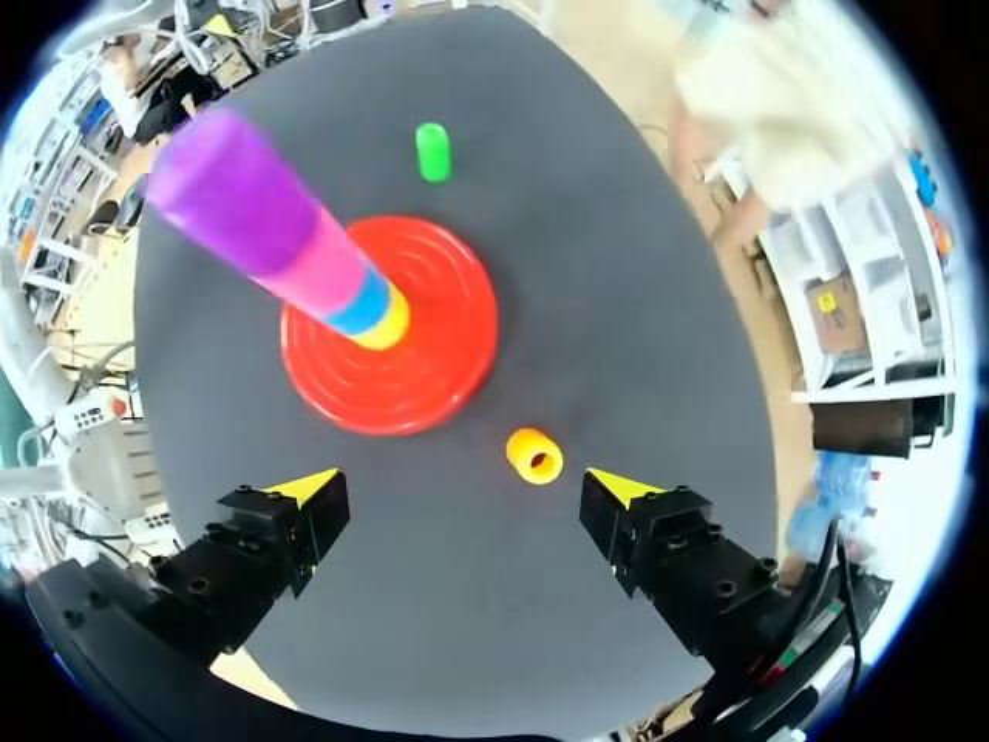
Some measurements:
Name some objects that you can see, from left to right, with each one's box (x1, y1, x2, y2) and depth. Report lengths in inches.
1. red plate: [281, 216, 498, 436]; 8.8 in
2. green cylinder: [416, 122, 451, 182]; 8.3 in
3. yellow cylinder: [507, 428, 564, 485]; 7.2 in

